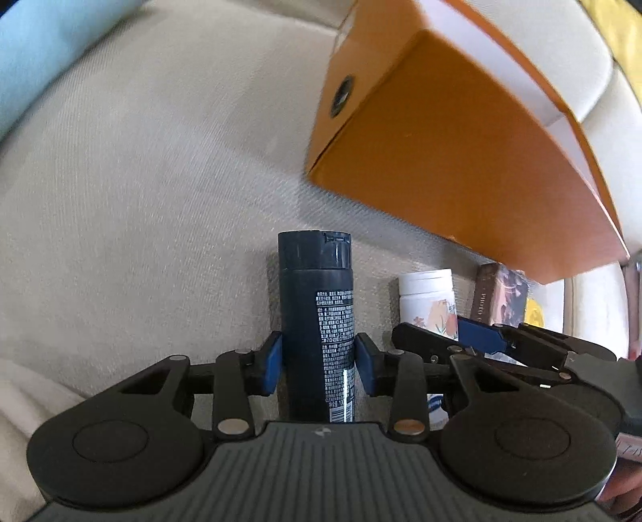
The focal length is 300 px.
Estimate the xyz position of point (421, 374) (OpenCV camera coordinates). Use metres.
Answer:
(0.028, 0.032, 0.086)

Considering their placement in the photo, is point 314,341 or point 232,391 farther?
point 314,341

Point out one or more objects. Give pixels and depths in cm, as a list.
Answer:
- dark navy bottle [317,305]: 12.6 cm

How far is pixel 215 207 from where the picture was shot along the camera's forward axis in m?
0.156

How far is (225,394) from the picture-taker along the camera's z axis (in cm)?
7.3

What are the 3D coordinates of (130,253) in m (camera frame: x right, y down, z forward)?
(-0.107, -0.010, 0.132)

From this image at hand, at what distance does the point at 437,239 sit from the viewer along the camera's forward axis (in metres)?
0.214

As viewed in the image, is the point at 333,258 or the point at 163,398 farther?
the point at 333,258

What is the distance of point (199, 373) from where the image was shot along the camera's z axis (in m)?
0.087

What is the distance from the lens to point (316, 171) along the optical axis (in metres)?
0.159

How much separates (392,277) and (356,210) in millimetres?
49

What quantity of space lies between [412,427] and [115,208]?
6.76 inches

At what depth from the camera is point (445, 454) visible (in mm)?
50

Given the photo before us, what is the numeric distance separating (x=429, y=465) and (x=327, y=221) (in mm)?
152

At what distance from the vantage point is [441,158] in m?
0.131

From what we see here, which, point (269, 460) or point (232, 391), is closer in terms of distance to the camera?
point (269, 460)

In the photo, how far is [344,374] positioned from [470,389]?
66 mm

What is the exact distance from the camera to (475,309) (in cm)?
21.1
